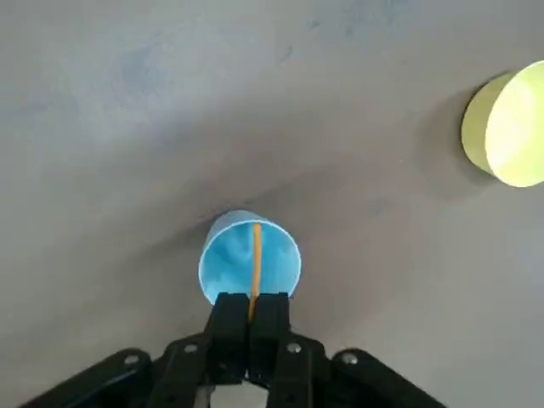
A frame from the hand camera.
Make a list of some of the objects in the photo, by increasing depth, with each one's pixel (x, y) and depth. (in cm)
blue cup: [225, 263], 31.0 cm
yellow cup: [502, 133], 35.5 cm

